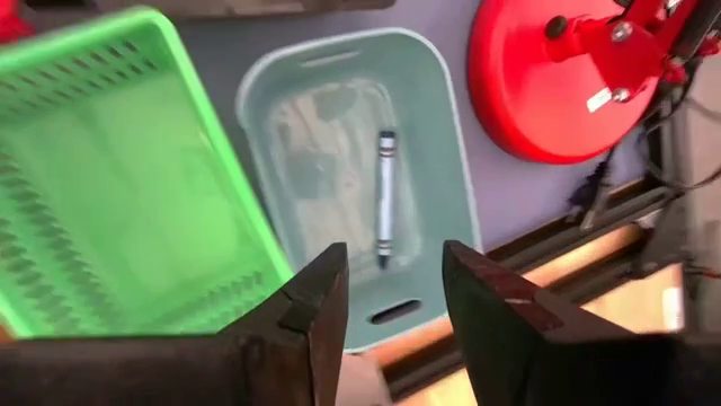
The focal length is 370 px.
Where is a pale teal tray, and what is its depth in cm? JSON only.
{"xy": [438, 169], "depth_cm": 21.4}
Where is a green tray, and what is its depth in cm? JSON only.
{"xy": [101, 169], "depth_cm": 19.8}
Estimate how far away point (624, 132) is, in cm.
26.3
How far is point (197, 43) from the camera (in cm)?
20.1
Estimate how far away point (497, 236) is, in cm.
28.3
